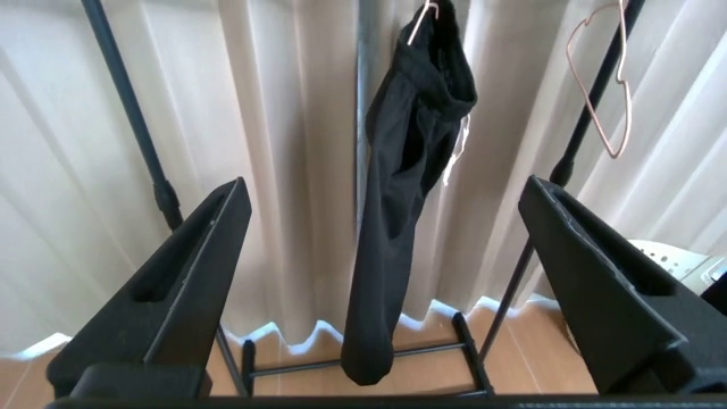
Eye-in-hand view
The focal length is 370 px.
- Give the depth of the spot at x=43, y=339 relative to the camera.
A) 558.0 centimetres
B) 125.8 centimetres
C) 206.7 centimetres
D) 339.6 centimetres
- B)
- Say the depth of the spot at x=262, y=291.
A) 253.5 centimetres
B) 119.3 centimetres
- B)
- What's the range from the camera to the spot at x=275, y=225?
A) 185.4 centimetres
B) 25.7 centimetres
C) 49.7 centimetres
D) 96.0 centimetres
- D)
- need distance the spot at x=109, y=63 to the spot at x=43, y=339
A) 32.8 centimetres
B) 125.9 centimetres
C) 80.5 centimetres
D) 51.4 centimetres
- B)
